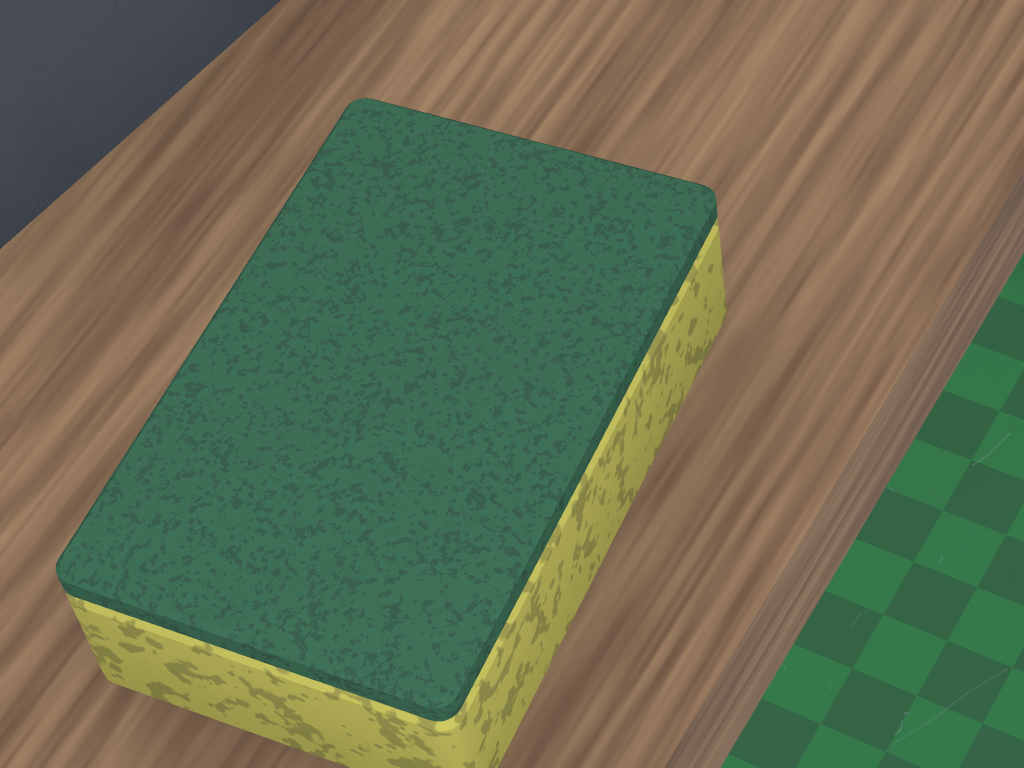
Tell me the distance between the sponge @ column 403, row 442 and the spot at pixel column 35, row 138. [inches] 4.7 inches
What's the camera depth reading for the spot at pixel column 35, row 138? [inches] 20.1 inches
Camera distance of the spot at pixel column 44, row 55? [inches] 19.8 inches
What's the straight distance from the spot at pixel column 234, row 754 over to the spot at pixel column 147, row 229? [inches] 4.7 inches
